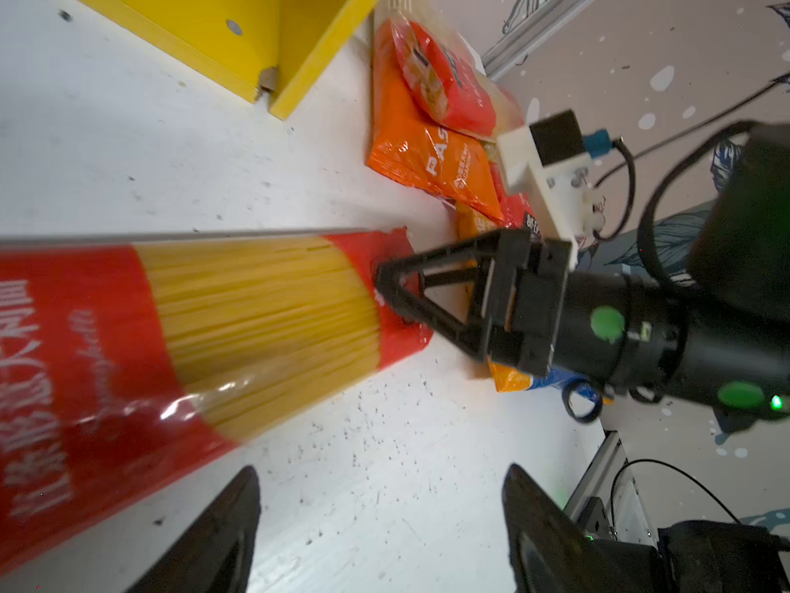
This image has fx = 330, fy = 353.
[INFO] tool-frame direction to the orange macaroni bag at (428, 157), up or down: up
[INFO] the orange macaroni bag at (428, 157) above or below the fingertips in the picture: above
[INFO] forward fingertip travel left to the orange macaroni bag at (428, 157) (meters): 0.27
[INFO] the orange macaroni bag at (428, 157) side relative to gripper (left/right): right
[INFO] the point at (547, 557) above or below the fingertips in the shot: below
